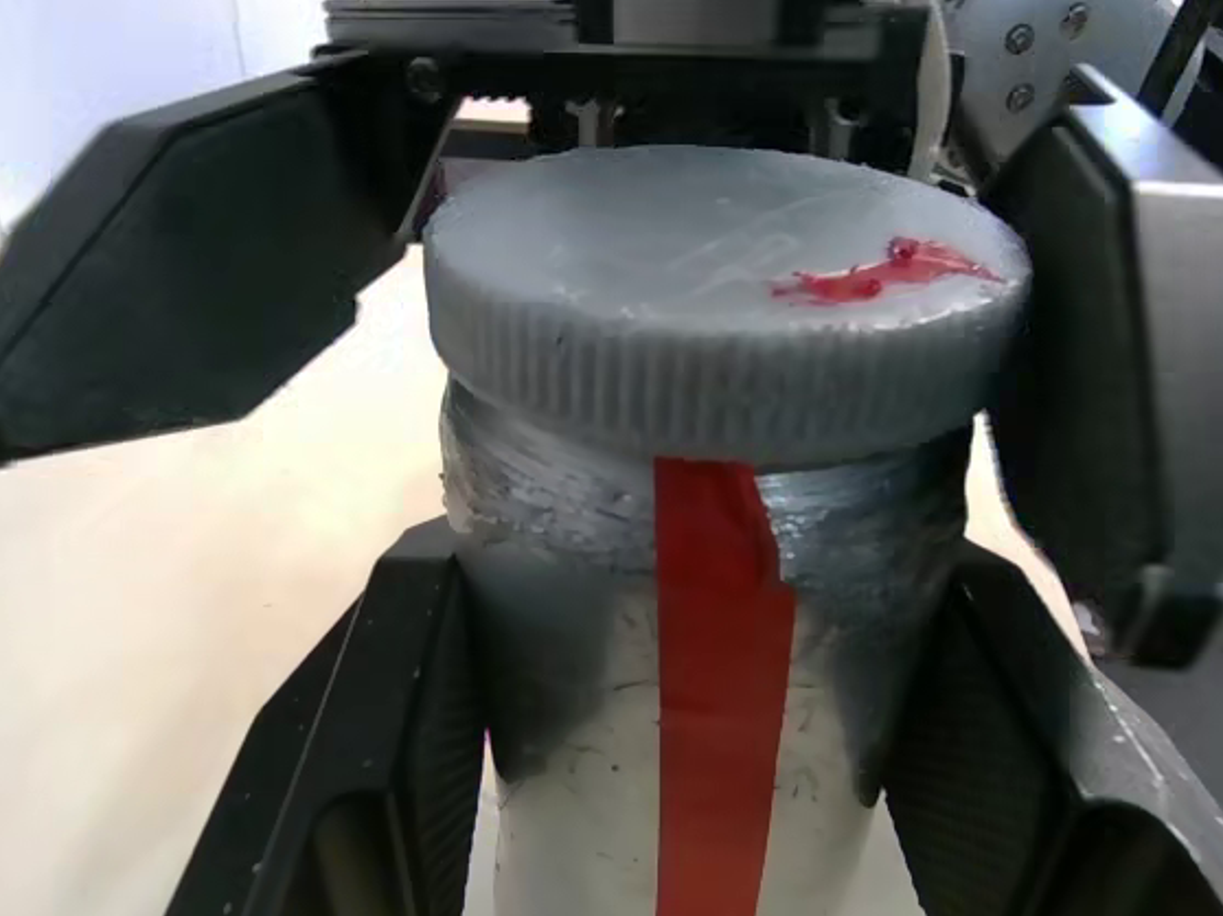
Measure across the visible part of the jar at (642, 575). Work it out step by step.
Actual span ≈ 3.9 cm
Edges: (465, 575), (947, 575)
Span in the image = 947 - 465 = 482 px
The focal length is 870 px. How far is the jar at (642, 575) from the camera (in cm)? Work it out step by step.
Depth = focal length × actual span / span in the image = 870 × 3.9 / 482 = 7.0 cm
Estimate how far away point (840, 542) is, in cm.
6.2
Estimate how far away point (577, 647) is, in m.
0.067
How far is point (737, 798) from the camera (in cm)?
7.1
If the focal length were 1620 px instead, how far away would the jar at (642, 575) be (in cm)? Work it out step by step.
Depth = focal length × actual span / span in the image = 1620 × 3.9 / 482 = 13.1 cm
